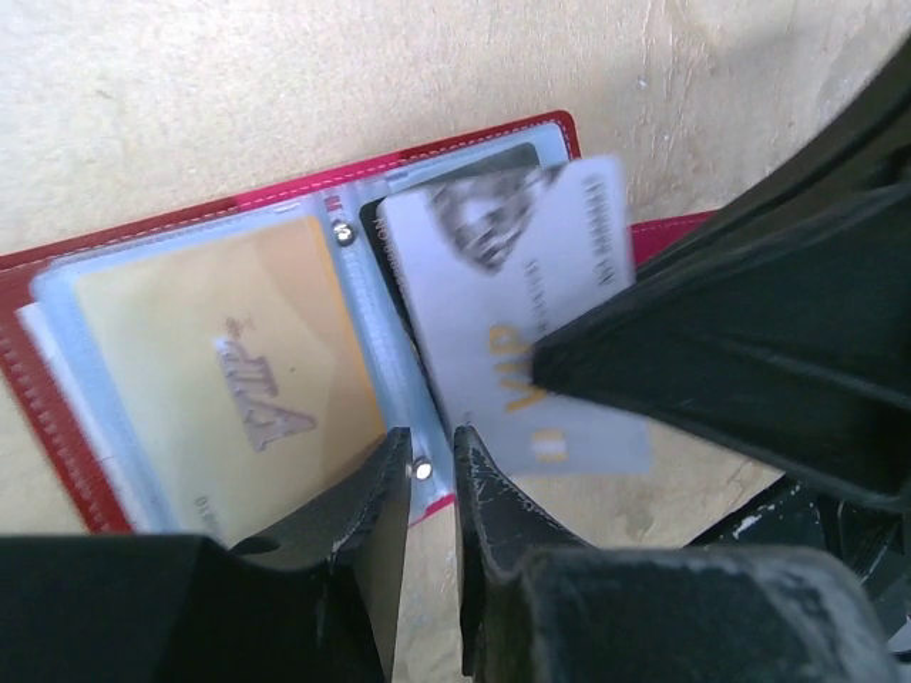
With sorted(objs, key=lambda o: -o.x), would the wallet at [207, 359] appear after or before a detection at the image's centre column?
after
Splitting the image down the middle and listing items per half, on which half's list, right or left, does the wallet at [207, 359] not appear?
right
